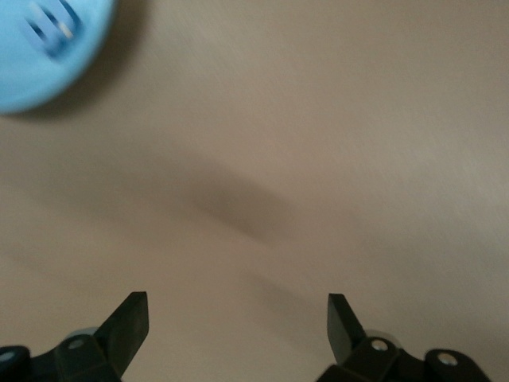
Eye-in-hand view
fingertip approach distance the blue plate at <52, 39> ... 0.053 m
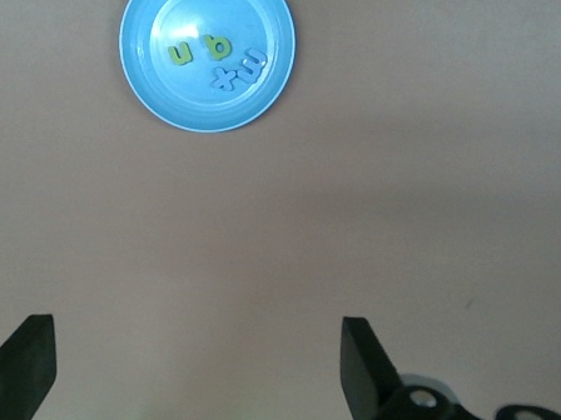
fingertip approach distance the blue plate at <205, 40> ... 0.416 m
